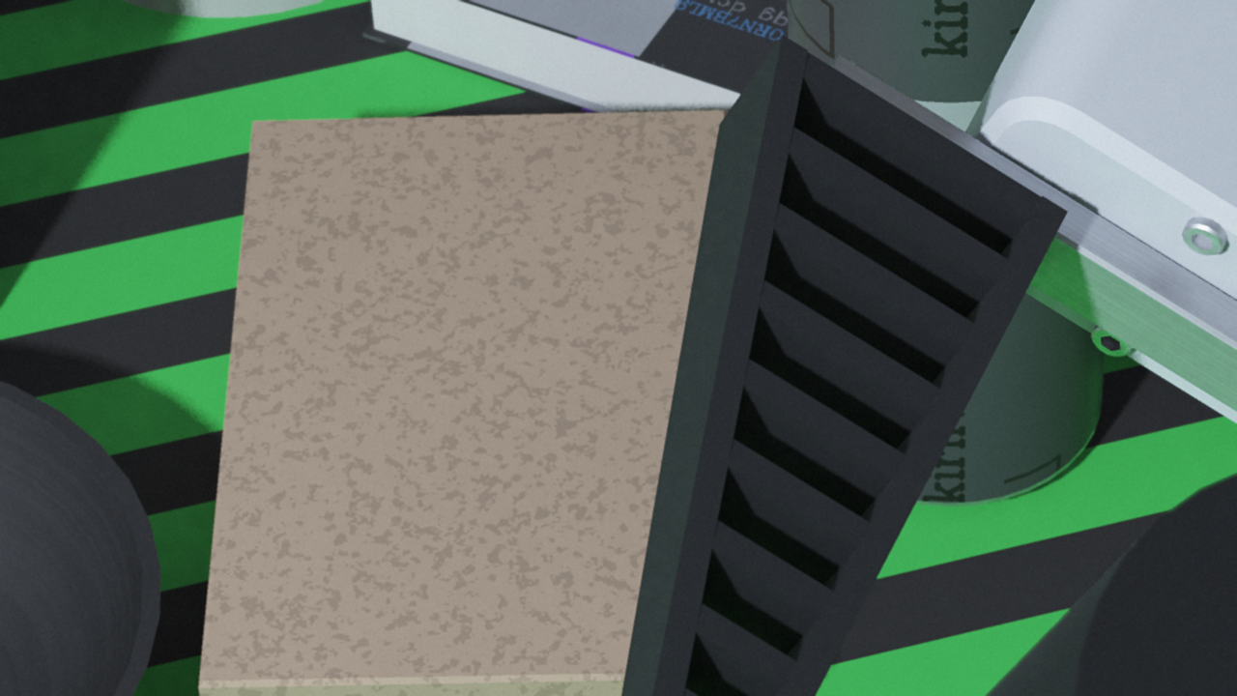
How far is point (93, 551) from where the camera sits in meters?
0.84

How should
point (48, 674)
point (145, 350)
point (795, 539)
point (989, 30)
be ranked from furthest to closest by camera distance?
point (145, 350)
point (48, 674)
point (989, 30)
point (795, 539)

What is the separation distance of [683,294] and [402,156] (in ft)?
0.20

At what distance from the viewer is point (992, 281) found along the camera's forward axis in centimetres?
55.4

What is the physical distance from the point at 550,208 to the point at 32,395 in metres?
0.10

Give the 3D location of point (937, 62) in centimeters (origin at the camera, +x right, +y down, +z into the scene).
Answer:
(5.0, -4.5, 79.3)

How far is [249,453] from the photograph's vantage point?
0.84 meters

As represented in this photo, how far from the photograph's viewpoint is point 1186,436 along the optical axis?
34.68 inches

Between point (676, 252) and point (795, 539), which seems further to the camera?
point (676, 252)

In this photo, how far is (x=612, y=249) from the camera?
0.87 metres

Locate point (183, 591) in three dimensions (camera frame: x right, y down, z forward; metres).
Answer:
(-0.075, 0.042, 0.866)

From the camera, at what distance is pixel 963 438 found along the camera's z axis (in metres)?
0.85

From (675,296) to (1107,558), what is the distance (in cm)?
8.6

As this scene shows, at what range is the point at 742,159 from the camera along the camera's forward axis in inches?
21.96

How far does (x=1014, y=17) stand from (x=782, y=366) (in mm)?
248

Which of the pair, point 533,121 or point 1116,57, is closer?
point 1116,57

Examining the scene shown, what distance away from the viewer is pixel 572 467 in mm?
838

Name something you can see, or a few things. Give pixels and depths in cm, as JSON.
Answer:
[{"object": "box", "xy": [449, 400], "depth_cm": 85.0}]
